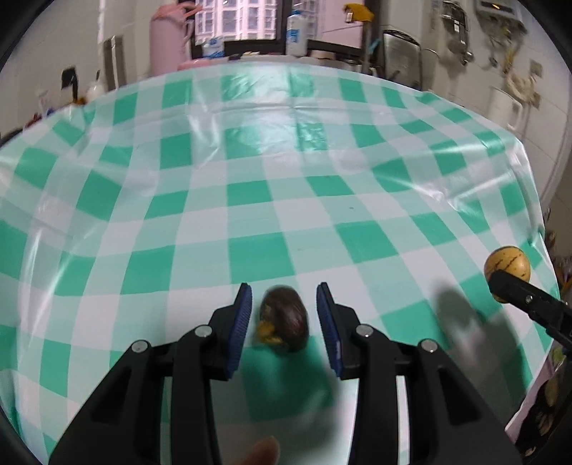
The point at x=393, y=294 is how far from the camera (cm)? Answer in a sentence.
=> The point at x=393, y=294 sits 17.4 cm from the camera.
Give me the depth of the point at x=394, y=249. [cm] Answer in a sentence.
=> The point at x=394, y=249 lies at roughly 21.5 cm from the camera.
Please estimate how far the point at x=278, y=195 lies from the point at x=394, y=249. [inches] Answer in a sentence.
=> distance from the point at x=278, y=195 to the point at x=394, y=249 is roughly 6.1 in
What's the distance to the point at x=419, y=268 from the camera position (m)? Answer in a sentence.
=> In camera coordinates, the point at x=419, y=268 has a depth of 0.196 m.
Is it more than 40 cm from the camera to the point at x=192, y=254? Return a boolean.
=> False
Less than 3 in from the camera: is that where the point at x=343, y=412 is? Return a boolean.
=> False
